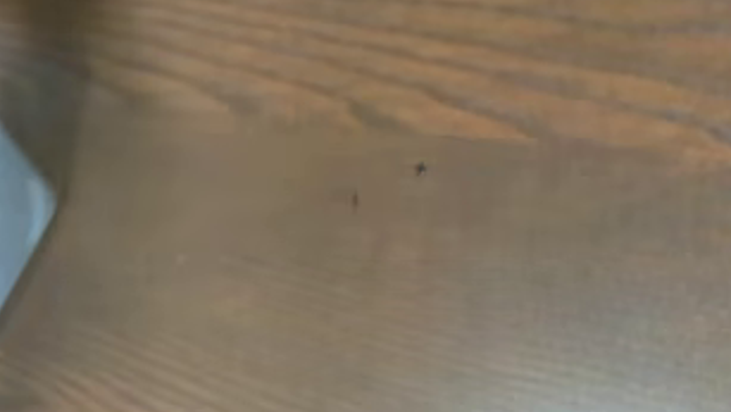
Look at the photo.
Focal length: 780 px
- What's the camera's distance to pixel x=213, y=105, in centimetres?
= 44.4
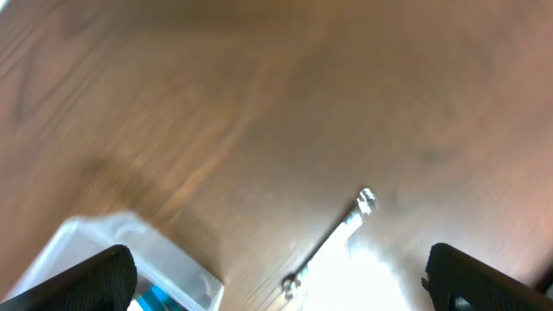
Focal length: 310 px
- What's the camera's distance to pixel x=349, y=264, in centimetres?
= 38.2
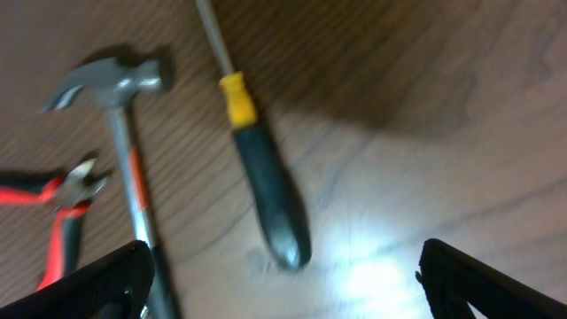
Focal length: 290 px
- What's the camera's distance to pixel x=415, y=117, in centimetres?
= 13.3
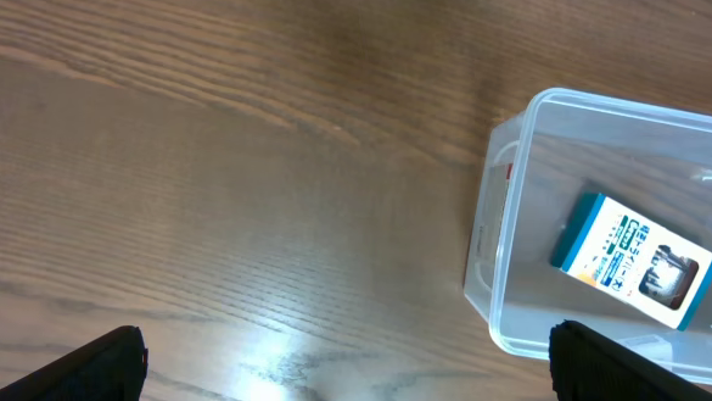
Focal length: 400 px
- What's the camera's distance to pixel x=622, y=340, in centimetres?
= 35.3
